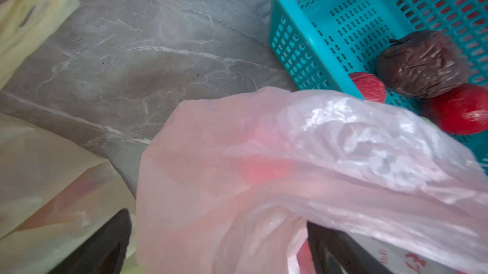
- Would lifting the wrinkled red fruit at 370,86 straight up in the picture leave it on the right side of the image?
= yes
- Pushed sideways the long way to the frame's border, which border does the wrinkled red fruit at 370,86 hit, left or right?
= left
